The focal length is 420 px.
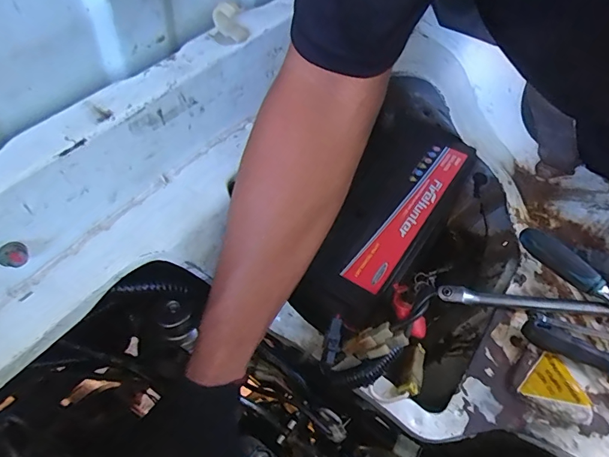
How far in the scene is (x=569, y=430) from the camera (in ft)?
1.26

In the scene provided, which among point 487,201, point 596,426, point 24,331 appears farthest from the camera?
point 487,201

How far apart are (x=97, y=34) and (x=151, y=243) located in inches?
6.20

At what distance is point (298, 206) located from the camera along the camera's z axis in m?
0.32

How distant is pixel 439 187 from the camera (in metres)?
0.51

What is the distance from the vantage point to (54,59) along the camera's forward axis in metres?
0.31

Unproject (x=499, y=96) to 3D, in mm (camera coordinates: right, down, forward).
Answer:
(268, -181, 555)

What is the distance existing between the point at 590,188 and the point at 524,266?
0.16m

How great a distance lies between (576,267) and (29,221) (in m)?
0.53

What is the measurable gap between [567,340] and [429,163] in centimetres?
26.3

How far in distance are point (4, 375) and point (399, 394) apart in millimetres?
312

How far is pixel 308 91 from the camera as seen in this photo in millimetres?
299

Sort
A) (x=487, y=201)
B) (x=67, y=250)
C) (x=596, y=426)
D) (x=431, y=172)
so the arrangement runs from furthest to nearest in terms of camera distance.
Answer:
(x=487, y=201) > (x=431, y=172) > (x=596, y=426) > (x=67, y=250)

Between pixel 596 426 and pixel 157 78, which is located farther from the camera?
pixel 596 426

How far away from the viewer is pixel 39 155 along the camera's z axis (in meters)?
0.29

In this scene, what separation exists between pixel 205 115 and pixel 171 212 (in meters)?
0.10

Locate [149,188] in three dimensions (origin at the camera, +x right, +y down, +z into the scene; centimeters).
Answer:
(-12.8, -3.4, 36.0)

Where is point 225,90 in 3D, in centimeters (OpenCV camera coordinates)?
(-7.1, -12.6, 38.7)

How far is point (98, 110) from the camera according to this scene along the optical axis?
32.0cm

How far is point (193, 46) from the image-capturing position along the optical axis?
1.254 feet

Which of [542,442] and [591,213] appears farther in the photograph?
[591,213]

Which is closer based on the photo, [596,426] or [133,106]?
[133,106]

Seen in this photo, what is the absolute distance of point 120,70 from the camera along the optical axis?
0.34 meters
